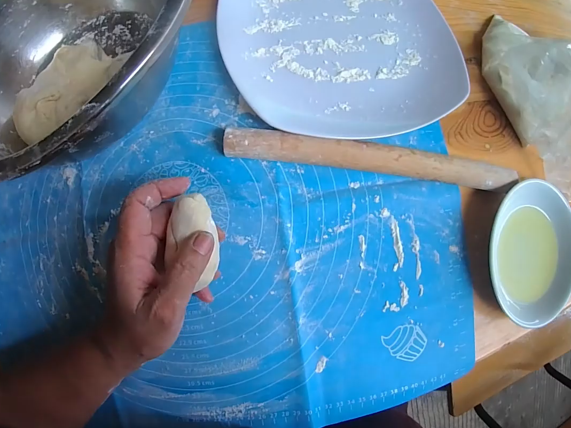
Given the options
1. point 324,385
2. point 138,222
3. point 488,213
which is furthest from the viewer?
point 488,213

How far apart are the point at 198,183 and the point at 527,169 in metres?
0.335

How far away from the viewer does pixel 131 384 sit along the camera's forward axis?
0.792 ft

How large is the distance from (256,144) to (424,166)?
138 mm

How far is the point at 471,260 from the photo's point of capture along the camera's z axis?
266mm

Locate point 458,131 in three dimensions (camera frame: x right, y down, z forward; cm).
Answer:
(16.9, -7.9, 28.2)

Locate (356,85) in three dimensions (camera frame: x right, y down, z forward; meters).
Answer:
(0.065, -0.117, 0.279)

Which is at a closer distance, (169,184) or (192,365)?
(169,184)

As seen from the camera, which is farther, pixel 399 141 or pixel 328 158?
pixel 399 141

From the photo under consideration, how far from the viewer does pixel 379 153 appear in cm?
25.2

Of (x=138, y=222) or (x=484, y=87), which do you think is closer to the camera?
(x=138, y=222)

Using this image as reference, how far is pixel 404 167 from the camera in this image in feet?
0.831

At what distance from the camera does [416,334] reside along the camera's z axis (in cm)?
25.6

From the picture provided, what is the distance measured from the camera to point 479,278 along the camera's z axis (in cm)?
26.6

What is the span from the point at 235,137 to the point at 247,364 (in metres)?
0.184

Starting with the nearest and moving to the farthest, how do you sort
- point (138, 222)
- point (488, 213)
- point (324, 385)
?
point (138, 222), point (324, 385), point (488, 213)

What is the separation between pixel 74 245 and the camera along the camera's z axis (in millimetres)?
255

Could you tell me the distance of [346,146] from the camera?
0.252 m

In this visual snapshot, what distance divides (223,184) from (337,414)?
0.728ft

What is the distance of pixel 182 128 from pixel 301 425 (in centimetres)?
27.9

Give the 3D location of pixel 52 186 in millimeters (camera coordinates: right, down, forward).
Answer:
(-225, -27, 261)

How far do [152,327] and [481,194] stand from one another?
0.977 ft

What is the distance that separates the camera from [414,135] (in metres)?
0.279
